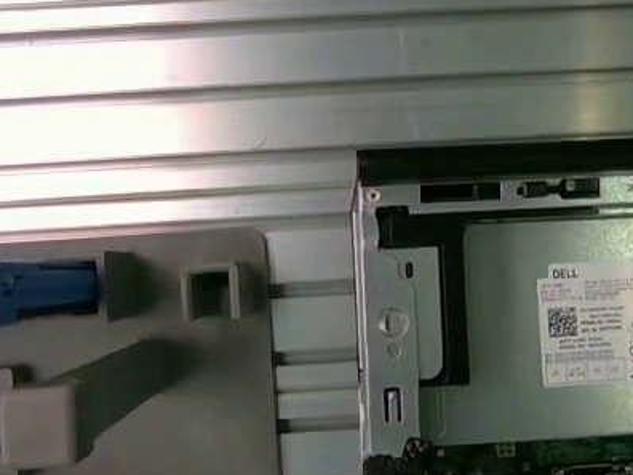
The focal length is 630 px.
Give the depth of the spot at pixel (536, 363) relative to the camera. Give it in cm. approximately 21.3 centimeters
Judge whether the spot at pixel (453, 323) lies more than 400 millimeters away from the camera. no
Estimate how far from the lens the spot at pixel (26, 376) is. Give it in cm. approximately 37.1 centimeters
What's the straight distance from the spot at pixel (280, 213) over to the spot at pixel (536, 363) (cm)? approximately 19.9 centimeters
